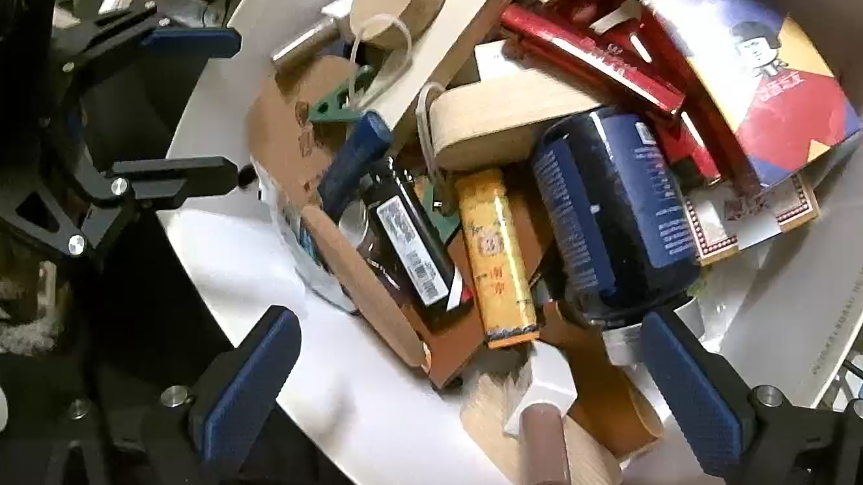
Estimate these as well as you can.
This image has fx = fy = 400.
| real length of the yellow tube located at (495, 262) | 7.8cm |
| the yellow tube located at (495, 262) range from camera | 16.9cm |
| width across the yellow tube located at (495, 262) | 2.3cm |
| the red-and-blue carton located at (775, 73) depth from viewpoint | 11.3cm |
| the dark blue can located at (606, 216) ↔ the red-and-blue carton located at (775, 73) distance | 8.7cm |
